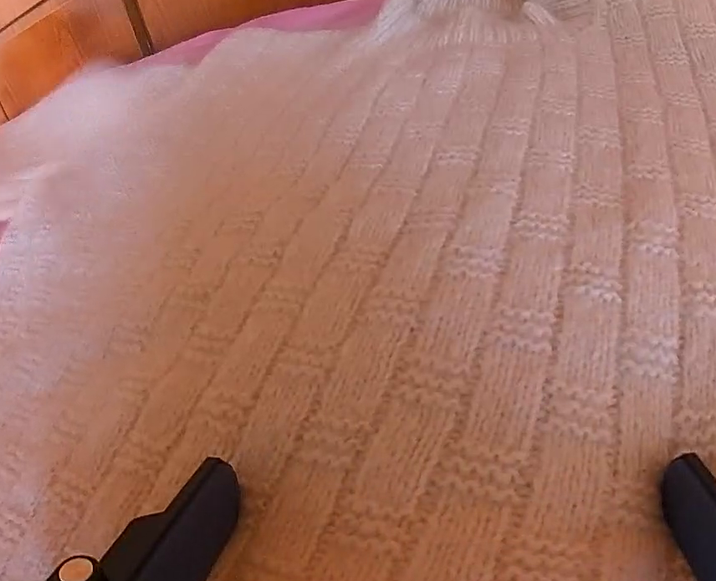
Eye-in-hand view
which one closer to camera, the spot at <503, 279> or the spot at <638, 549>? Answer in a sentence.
The spot at <638, 549> sits closer.
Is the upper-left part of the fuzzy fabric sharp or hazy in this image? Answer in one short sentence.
It looks hazy and soft.
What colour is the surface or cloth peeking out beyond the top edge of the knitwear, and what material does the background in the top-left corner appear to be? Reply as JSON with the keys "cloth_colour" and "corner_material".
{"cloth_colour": "pink", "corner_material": "wood"}
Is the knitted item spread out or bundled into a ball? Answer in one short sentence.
It is spread out.
